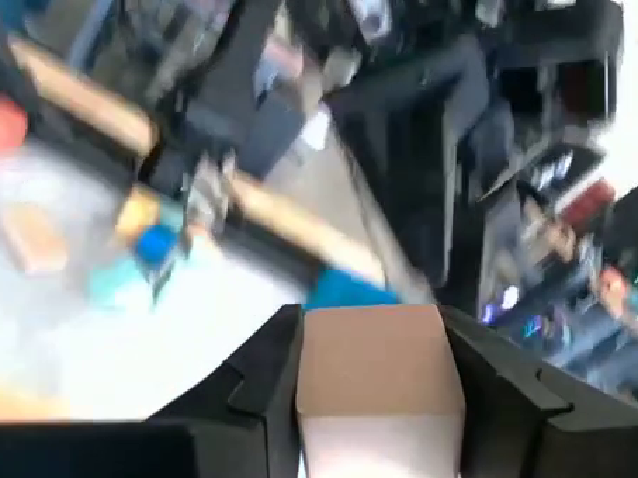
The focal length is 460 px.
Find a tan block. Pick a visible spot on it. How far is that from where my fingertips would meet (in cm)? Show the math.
Where the fingertips would meet: pixel (360, 332), depth: about 10.9 cm
Tan block: pixel (375, 369), depth: about 8.4 cm
Ahead = object depth - fingertip depth = 8.4 - 10.9 = -2.5 cm
Right of the fingertips: about 0.0 cm
Down from the fingertips: about 0.2 cm
Distance = sqrt(ahead^2 + right^2 + down^2) = sqrt((-2.5)^2 + 0.0^2 + 0.2^2) = 2.5 cm
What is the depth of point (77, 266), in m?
0.39
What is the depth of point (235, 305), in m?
0.49
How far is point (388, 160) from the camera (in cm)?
15.7
